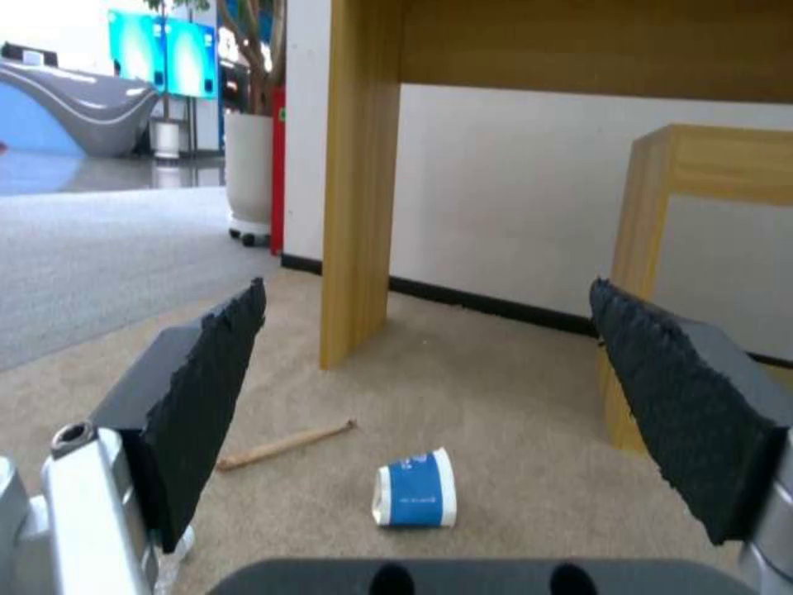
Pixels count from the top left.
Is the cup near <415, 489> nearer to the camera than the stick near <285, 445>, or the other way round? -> cup
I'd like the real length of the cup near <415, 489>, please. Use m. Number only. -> 0.122
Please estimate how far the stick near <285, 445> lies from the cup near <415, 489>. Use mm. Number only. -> 256
